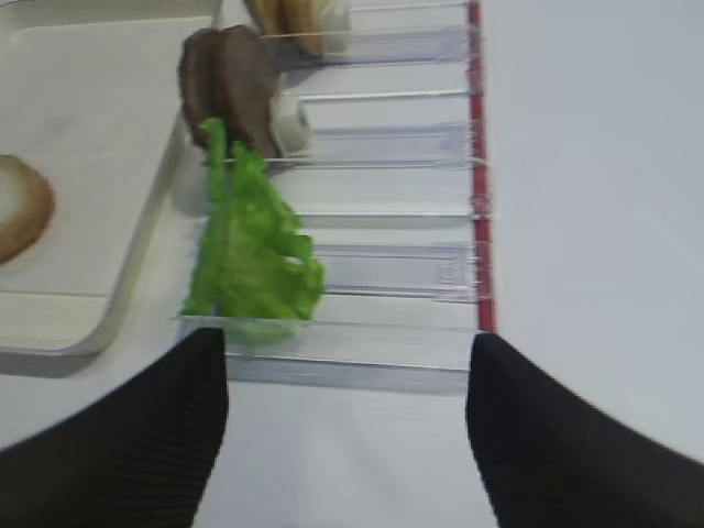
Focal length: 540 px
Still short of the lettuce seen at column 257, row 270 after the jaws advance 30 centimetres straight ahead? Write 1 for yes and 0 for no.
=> 0
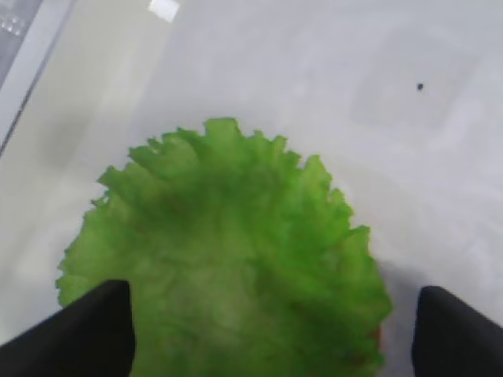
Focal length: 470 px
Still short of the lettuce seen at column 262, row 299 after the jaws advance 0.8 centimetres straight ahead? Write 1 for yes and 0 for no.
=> 1
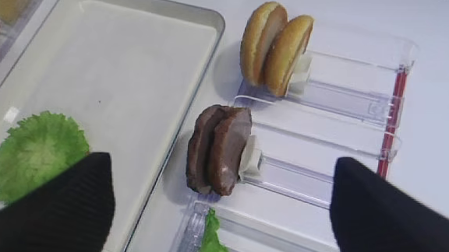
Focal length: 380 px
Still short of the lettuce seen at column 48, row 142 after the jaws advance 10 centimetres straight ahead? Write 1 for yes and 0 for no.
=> 1
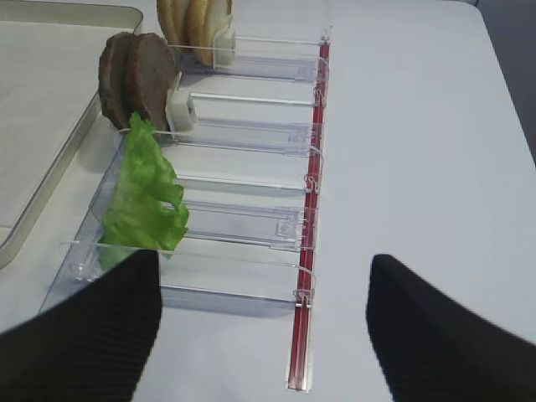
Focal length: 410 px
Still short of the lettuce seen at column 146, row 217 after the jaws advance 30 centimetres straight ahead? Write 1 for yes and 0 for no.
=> 0
